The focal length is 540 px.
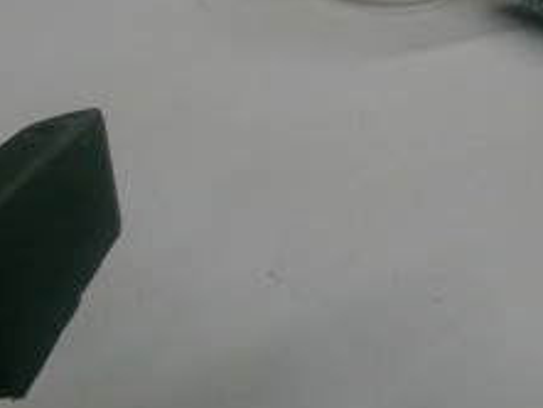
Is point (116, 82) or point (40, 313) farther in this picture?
point (116, 82)

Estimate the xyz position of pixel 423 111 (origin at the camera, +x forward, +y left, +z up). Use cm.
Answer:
(25.4, -7.5, 4.5)

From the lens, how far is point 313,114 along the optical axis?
9.46 inches

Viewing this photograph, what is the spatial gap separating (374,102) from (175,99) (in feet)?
0.307

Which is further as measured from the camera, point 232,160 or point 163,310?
point 232,160

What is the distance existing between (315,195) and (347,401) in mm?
80

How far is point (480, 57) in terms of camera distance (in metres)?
0.298

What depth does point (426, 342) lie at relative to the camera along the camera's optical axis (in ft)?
0.555

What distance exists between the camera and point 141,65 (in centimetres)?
24.9

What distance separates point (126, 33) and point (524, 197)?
20.3cm

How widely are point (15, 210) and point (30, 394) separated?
0.308ft

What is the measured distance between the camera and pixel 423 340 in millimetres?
169

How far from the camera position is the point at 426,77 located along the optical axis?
275 mm

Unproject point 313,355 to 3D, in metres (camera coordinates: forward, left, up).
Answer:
(0.162, -0.013, -0.045)

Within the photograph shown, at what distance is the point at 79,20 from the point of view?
26.7cm

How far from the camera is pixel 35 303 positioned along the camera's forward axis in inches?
2.96

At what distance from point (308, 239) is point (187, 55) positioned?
121 mm

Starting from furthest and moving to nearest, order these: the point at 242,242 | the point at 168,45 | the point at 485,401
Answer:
1. the point at 168,45
2. the point at 242,242
3. the point at 485,401

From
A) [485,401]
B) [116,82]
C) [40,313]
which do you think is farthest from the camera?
[116,82]

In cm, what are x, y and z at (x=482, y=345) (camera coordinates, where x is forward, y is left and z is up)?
(17.1, -6.9, -4.6)

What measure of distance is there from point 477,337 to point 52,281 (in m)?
0.140

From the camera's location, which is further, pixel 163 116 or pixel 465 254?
pixel 163 116

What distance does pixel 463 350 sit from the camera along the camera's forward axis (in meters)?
0.169
